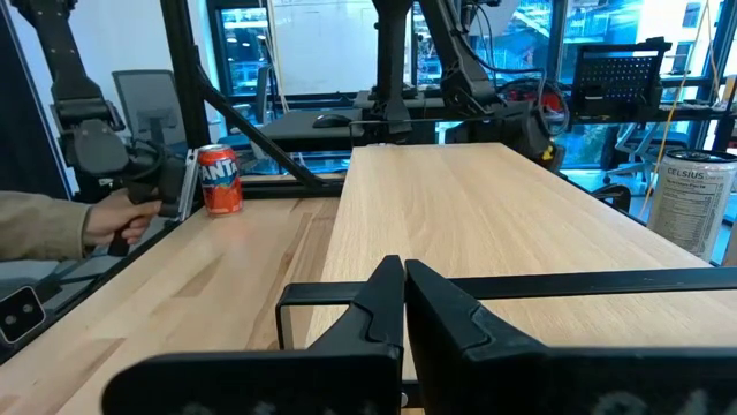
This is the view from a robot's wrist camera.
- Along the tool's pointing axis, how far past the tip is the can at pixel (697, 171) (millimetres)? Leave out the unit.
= 237
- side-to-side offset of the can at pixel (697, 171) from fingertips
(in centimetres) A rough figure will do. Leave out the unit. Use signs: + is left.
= -29
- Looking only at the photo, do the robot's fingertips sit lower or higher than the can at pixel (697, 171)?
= lower
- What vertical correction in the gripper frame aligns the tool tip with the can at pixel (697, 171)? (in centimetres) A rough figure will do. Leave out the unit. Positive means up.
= -3
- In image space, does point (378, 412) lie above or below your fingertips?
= below
